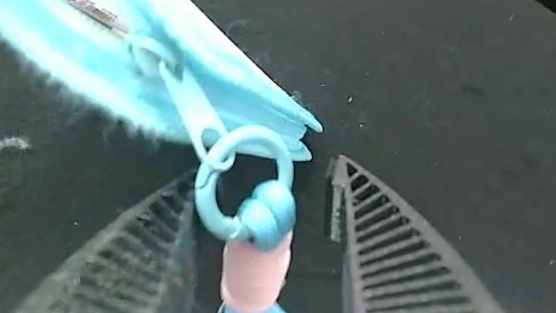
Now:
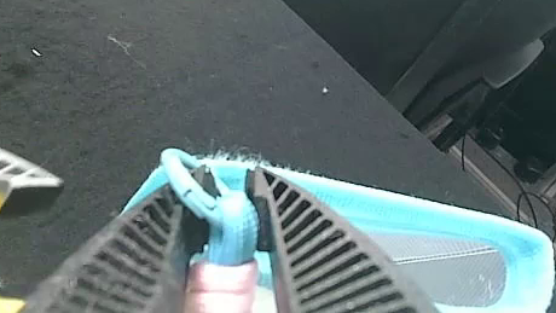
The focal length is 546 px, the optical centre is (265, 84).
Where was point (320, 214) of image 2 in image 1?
on the gripper
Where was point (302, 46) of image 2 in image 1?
out of view
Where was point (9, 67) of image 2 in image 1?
out of view
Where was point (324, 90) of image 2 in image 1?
out of view
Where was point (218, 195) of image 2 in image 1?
moved
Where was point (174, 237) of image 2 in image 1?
on the gripper
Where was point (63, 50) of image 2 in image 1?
out of view
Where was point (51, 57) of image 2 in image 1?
out of view
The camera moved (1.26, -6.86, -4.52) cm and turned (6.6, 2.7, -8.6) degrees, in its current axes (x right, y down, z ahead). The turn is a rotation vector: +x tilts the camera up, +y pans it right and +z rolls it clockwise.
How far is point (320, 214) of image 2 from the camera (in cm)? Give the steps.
Same point in image 1: it moves with the camera, so can't triangulate
Depth by eye ≈ 11.1 cm
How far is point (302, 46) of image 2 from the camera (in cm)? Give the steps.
Same point in image 1: out of view, so can't triangulate
Depth by eye ≈ 53.5 cm
